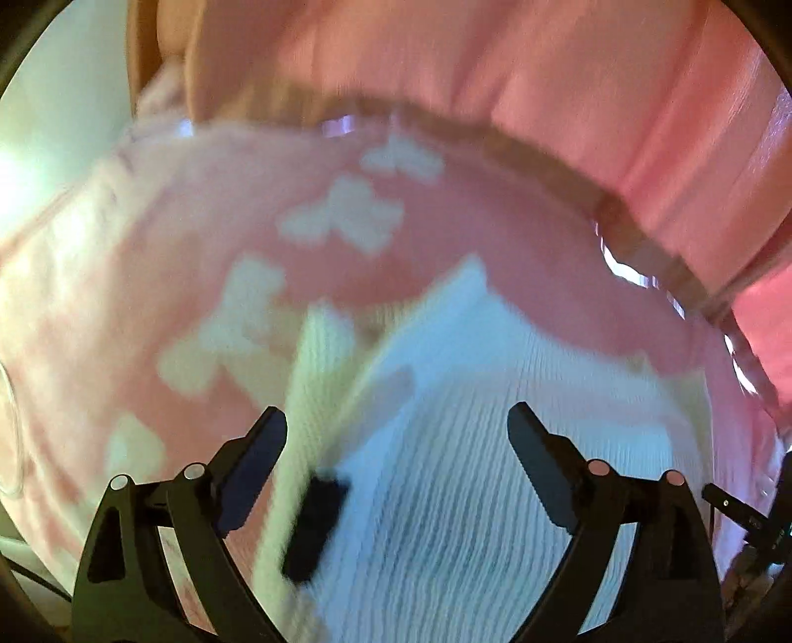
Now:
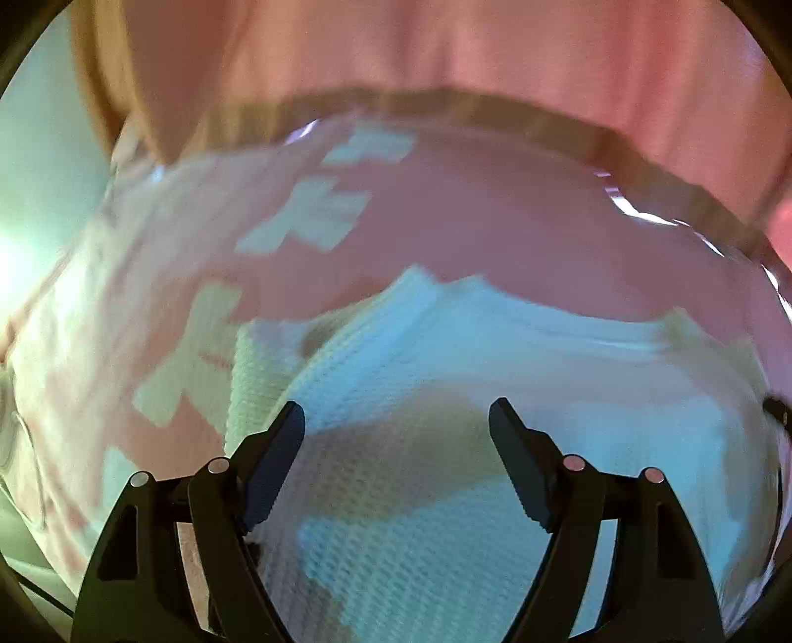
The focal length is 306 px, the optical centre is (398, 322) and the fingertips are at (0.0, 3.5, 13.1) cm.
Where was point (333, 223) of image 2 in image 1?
[373, 227]
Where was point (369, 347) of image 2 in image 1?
[417, 342]
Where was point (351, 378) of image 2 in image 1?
[398, 370]
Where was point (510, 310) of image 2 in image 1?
[519, 330]
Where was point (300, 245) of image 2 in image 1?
[343, 242]
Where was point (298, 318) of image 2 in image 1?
[355, 308]
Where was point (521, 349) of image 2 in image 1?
[527, 361]
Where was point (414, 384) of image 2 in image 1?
[444, 382]
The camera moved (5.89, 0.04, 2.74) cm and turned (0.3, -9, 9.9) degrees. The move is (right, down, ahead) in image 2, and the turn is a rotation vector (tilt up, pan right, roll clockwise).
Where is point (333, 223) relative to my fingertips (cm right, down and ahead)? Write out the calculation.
Match in image 1: (373, 227)
Lens distortion: small
Without the rotation = (373, 227) rotated by (-0.3, 9, -9.9) degrees = (405, 231)
Parallax in x = 405 − 333 = 72 px
Pixels from centre = 405 − 398 = 7 px
Depth = (focal length × move right − pixels from centre × move ahead) ÷ parallax = (306 × 5.89 − 7 × 2.74) ÷ 72 = (1802.34 − 19.18) ÷ 72 = 1783.16 ÷ 72 = 24.8 cm
Right of the camera ≈ -5.6 cm
Down from the camera ≈ -8.4 cm
Offset = (right, down, depth) − fingertips = (-5.6, -8.4, 24.8) − (0.0, 3.5, 13.1) = (-5.6, -11.9, 11.7) cm
Would closing now pinch that exact spot? no
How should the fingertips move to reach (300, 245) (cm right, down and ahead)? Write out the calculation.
Match in image 1: (343, 242)
Lens distortion: small
Without the rotation = (343, 242) rotated by (-0.3, 9, -9.9) degrees = (379, 252)
Parallax in x = 379 − 300 = 79 px
Pixels from centre = 379 − 398 = -19 px
Depth = (focal length × move right − pixels from centre × move ahead) ÷ parallax = (306 × 5.89 − (-19) × 2.74) ÷ 79 = (1802.34 − (-52.06)) ÷ 79 = 1854.4 ÷ 79 = 23.5 cm
Right of the camera ≈ -7.9 cm
Down from the camera ≈ -6.3 cm
Offset = (right, down, depth) − fingertips = (-7.9, -6.3, 23.5) − (0.0, 3.5, 13.1) = (-7.9, -9.8, 10.4) cm
Would closing now pinch that exact spot? no
